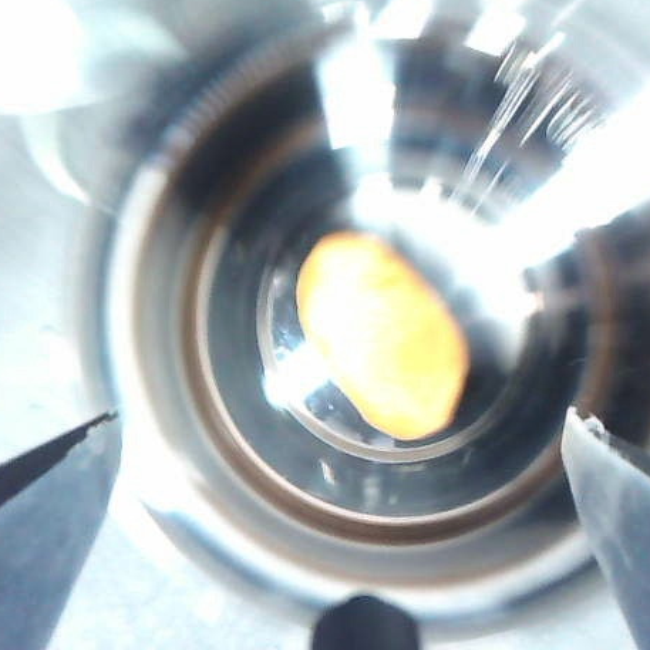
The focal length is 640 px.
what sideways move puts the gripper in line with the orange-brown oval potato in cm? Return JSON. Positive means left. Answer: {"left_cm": -1.4}
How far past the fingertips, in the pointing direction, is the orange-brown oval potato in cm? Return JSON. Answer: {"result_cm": 13.1}
